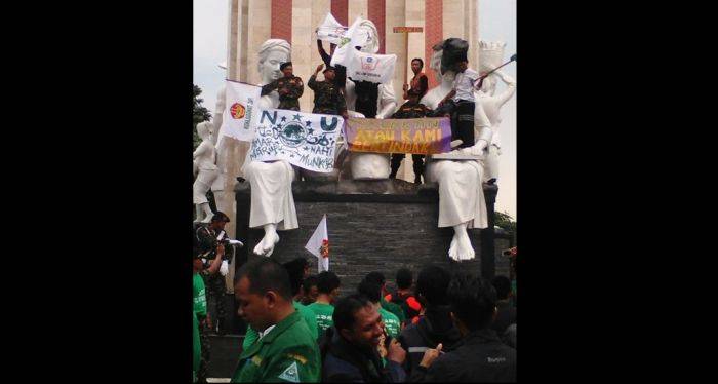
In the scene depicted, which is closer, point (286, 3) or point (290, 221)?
point (290, 221)

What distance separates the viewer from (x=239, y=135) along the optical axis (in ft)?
50.5

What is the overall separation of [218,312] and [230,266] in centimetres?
783

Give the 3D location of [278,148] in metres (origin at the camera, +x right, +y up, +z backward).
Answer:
(-1.29, 0.70, -15.30)

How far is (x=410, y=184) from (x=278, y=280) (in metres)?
11.3

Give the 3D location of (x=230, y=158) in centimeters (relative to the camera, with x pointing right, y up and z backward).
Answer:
(-292, 76, -2175)

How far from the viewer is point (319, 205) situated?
601 inches

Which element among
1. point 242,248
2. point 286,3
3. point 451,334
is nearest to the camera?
point 451,334

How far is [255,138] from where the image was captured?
1535cm

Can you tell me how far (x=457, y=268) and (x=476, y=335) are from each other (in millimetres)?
10387

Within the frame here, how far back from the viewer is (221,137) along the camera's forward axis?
18531 millimetres

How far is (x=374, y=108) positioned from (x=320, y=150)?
1538 millimetres

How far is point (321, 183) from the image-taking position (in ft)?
50.5

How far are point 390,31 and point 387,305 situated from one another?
1439 centimetres

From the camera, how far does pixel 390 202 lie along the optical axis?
50.3ft

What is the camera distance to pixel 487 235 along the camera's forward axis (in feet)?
50.8

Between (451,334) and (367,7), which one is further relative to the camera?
(367,7)

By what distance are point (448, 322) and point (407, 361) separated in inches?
21.4

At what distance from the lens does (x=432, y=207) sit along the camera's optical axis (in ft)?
50.4

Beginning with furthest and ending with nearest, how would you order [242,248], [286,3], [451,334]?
[286,3]
[242,248]
[451,334]

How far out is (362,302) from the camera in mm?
4562

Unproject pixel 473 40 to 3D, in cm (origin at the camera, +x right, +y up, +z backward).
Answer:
(265, 350, -2217)

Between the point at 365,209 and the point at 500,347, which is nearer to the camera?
the point at 500,347
